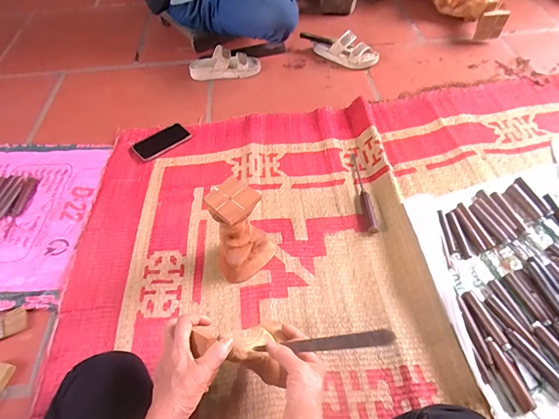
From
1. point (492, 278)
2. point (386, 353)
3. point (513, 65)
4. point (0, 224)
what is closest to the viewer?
point (386, 353)

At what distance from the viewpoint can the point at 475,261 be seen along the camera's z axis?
70.2cm

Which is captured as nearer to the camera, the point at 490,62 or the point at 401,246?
the point at 401,246

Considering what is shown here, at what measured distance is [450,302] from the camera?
0.629 m

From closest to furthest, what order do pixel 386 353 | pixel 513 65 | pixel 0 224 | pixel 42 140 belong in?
pixel 386 353
pixel 0 224
pixel 42 140
pixel 513 65

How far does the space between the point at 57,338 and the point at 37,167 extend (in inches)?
18.09

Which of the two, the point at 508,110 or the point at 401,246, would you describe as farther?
the point at 508,110

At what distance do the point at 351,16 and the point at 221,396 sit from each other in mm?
1320

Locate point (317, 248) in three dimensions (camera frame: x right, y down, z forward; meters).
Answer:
(0.080, 0.083, 0.745)

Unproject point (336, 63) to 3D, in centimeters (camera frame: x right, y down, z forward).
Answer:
(18.4, -47.6, 114.0)

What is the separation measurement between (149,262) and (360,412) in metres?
0.477

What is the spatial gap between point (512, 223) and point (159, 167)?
0.820 meters

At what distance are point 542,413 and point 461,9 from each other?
1241 mm

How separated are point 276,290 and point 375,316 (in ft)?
0.634

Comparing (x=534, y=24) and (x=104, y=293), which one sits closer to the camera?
(x=104, y=293)

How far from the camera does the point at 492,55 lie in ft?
3.659

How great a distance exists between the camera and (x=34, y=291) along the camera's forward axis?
0.678m

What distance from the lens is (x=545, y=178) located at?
32.16 inches

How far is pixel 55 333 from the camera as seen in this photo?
25.13 inches

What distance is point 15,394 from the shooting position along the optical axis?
58.3cm

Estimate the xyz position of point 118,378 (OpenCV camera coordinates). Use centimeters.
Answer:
(-23.0, 24.2, 50.2)

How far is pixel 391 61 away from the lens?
1129 mm

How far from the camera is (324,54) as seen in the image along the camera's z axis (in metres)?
1.150
